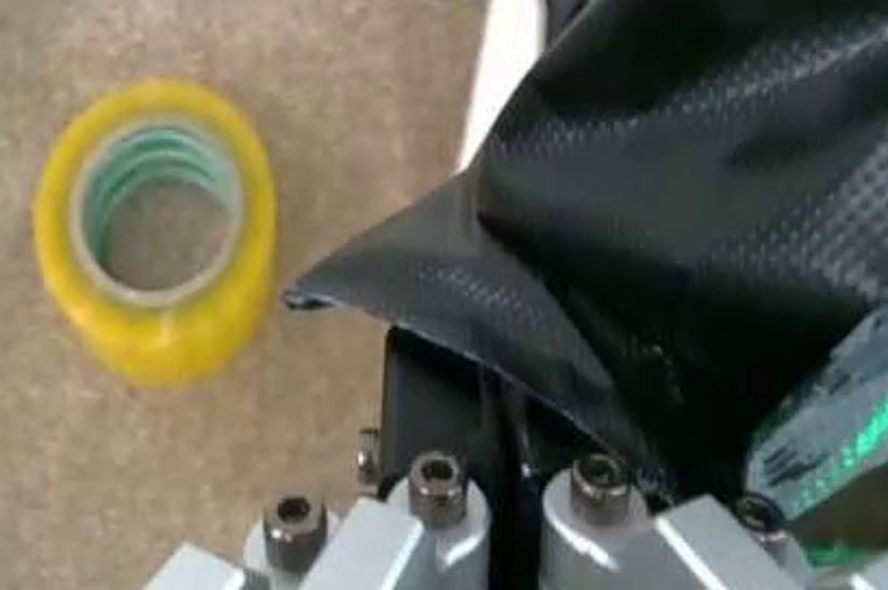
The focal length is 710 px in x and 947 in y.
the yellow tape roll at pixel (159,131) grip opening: 113 mm
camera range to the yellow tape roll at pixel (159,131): 358 mm
